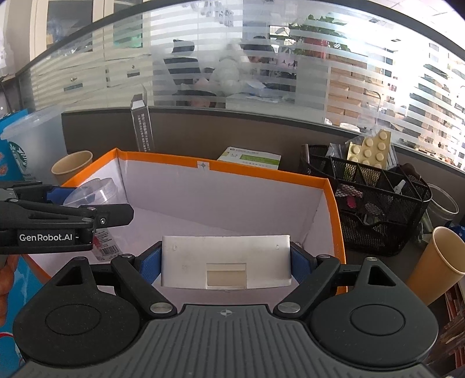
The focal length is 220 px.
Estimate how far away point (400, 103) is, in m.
0.22
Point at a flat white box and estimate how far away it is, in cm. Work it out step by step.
Position in the image: (225, 263)
Endpoints: (225, 236), (226, 290)
Apparent span = sqrt((226 - 225)^2 + (290 - 236)^2) = 54 px
Real span: about 3.1 cm
Depth = focal length * real span / apparent span = 220 * 3.1 / 54 = 12.6 cm
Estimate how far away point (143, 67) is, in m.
0.34
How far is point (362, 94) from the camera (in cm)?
24.4
